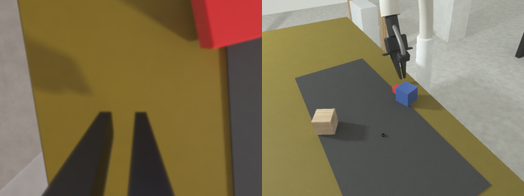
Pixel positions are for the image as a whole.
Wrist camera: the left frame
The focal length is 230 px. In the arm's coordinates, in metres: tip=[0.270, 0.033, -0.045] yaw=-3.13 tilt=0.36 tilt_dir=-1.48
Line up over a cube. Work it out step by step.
Cube: at (234, 8)
Going straight down, the gripper lands at: (129, 111)
Gap right in the picture ≈ 0.041 m
Gap up in the picture ≈ 0.045 m
Picture right, in the arm's axes = (cos(yaw), sin(yaw)) = (cos(-3.13), sin(-3.13)) = (-1.000, -0.012)
Picture up, in the arm's axes = (-sin(yaw), cos(yaw)) = (0.012, -1.000)
Move = gap right * picture right + gap up * picture up = 0.041 * (-1.000, -0.012) + 0.045 * (0.012, -1.000) = (-0.040, -0.045) m
Goal = tip + move = (0.270, 0.033) + (-0.040, -0.045) = (0.230, -0.012) m
Distance to move = sqrt((-0.040)^2 + (-0.045)^2) = 0.060 m
Lined up already (within 0.02 m)? 0.060 >= 0.02, so no
